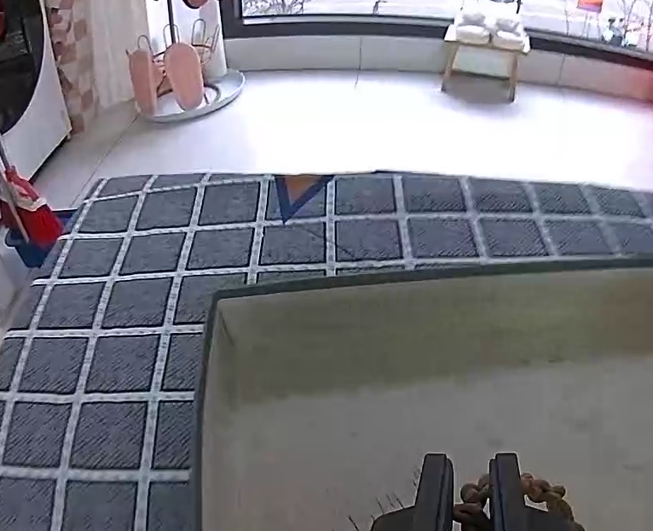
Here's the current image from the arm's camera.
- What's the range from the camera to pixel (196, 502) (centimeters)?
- 16.2 cm
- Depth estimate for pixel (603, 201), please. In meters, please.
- 0.318 m
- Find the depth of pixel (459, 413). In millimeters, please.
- 210 mm
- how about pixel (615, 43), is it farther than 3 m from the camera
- No
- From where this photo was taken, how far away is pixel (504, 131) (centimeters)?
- 148.9 cm
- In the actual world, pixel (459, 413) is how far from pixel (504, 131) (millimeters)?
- 1440 mm
